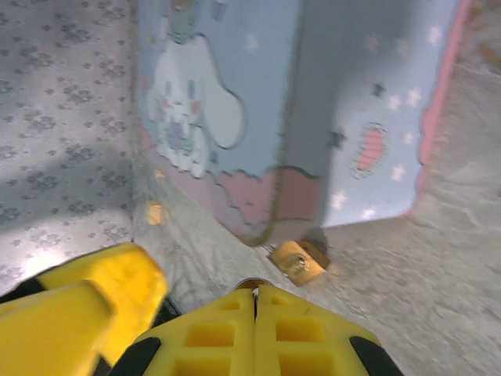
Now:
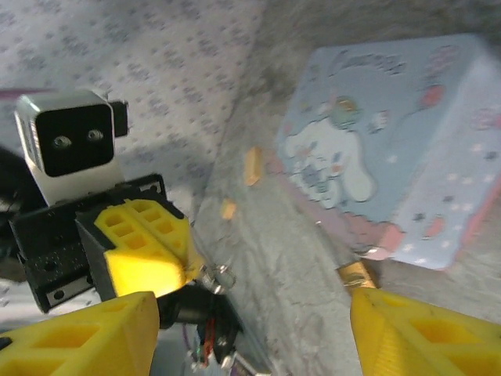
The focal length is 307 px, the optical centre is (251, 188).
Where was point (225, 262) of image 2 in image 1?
[168, 275]
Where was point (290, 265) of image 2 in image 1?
[226, 260]
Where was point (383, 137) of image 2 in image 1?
[232, 14]
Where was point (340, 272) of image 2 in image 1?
[272, 259]
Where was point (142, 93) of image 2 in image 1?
[10, 110]
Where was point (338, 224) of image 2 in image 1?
[217, 198]
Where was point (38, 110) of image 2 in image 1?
out of view
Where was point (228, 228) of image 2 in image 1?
[161, 234]
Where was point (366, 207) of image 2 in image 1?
[241, 152]
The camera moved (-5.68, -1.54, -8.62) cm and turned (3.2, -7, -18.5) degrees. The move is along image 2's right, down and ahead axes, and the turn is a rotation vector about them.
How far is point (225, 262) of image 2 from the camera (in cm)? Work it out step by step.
In image 1: (168, 275)
Lens distortion: small
With the camera's turn undone = (168, 275) rotated by (-3.2, 7, 18.5) degrees = (180, 266)
Shift in x = 180 − 225 = -45 px
Pixels from centre = 180 − 251 = -71 px
Depth = (focal length × move right − pixels from centre × move ahead) ÷ shift = (307 × (-5.68) − (-71) × (-8.62)) ÷ (-45) = (-1743.76 − 612.02) ÷ (-45) = -2355.78 ÷ (-45) = 52.4 cm
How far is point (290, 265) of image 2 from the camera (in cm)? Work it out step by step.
In image 1: (226, 260)
Lens distortion: small
With the camera's turn undone = (226, 260) rotated by (-3.2, 7, 18.5) degrees = (238, 272)
Shift in x = 238 − 290 = -52 px
Pixels from centre = 238 − 251 = -13 px
Depth = (focal length × move right − pixels from centre × move ahead) ÷ shift = (307 × (-5.68) − (-13) × (-8.62)) ÷ (-52) = (-1743.76 − 112.06) ÷ (-52) = -1855.82 ÷ (-52) = 35.7 cm
